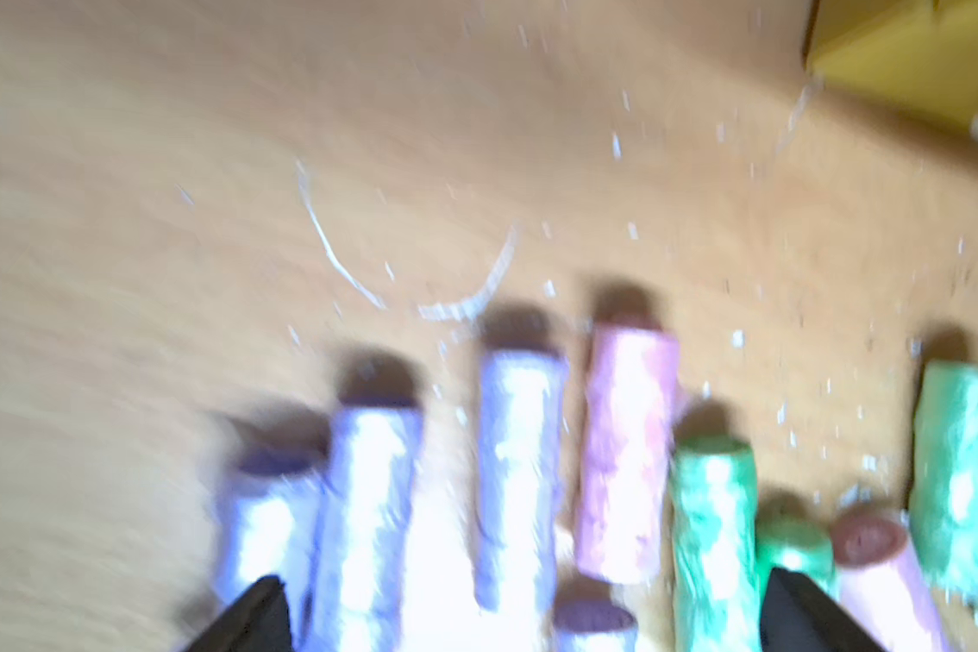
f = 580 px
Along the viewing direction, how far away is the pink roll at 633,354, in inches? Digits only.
9.7
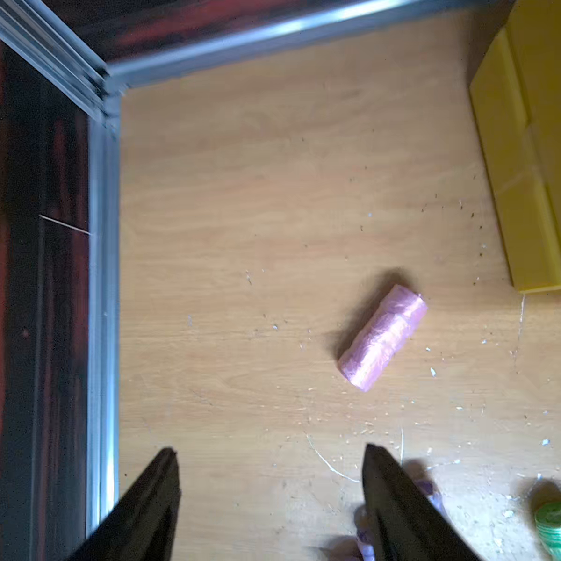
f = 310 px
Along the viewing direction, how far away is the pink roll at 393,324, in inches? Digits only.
11.4
